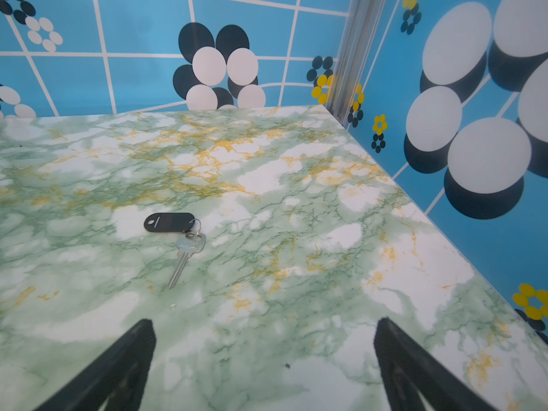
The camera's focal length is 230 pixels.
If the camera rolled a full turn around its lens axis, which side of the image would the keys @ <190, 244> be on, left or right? Left
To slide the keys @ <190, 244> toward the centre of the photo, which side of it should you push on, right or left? Left
